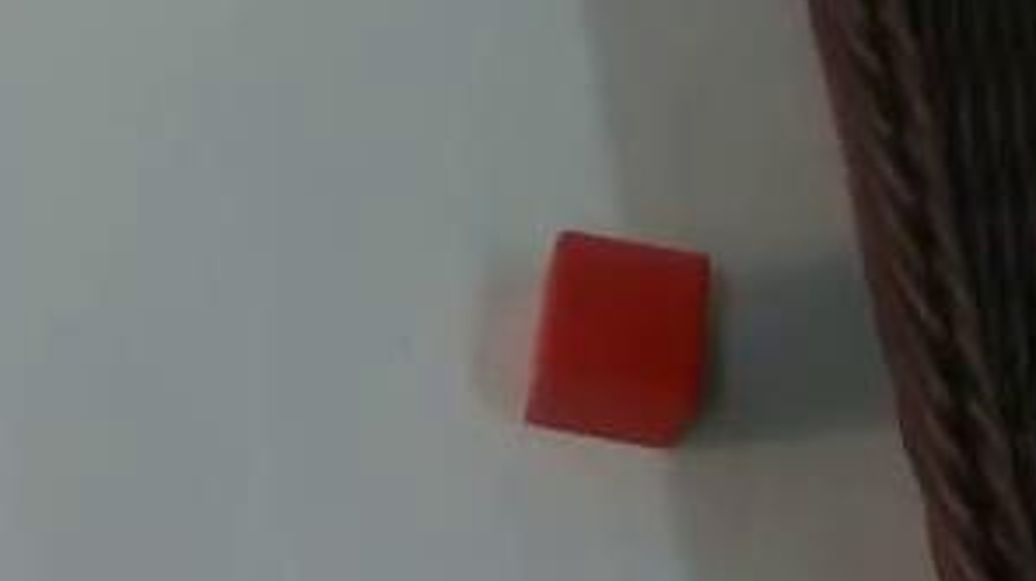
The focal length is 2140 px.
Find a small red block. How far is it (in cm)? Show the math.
Position in the image: (621, 341)
Edge pixels: (607, 435), (641, 245)
Apparent size = √((641 - 607)² + (435 - 245)²) = 193 px
True size ≈ 3.6 cm
Distance = focal length × true size / apparent size = 2140 × 3.6 / 193 = 39.9 cm
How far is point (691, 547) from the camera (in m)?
0.402
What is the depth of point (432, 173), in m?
0.430
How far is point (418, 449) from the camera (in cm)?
40.5
